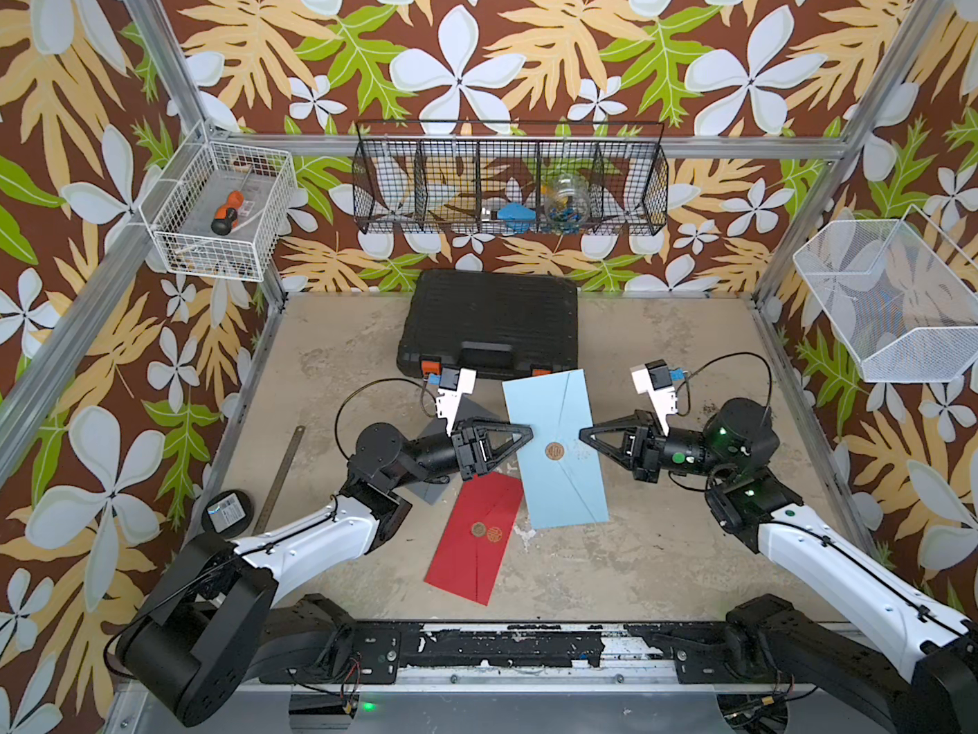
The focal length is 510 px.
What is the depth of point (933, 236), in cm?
77.2
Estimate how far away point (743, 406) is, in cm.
60.2
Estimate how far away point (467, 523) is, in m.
0.884
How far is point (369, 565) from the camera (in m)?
0.844
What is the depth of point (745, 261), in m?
1.197
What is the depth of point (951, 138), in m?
0.750
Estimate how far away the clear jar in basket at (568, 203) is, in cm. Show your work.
Edges: (568, 173), (568, 233)
True size ~ 11.4 cm
Size in pixels = 233 - 173 = 60 px
Distance = focal length * true size / size in pixels = 510 * 11.4 / 60 = 96.9 cm
